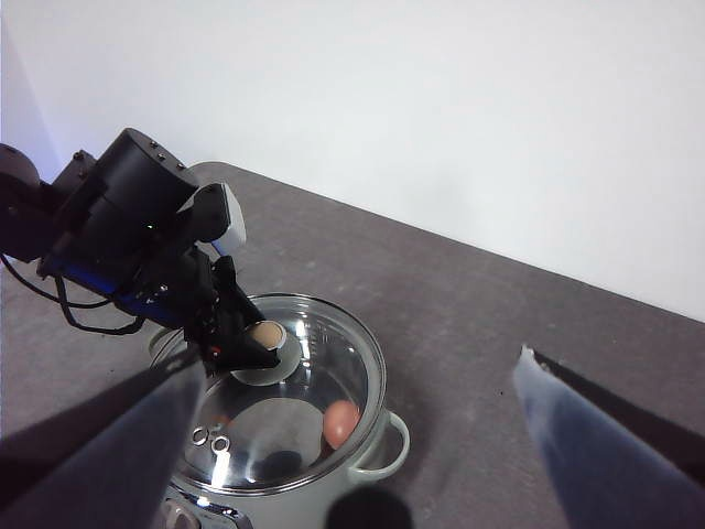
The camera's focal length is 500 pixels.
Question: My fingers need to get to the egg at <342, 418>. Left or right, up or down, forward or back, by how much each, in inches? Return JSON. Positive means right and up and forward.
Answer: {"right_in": -1, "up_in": -11, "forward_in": 12}

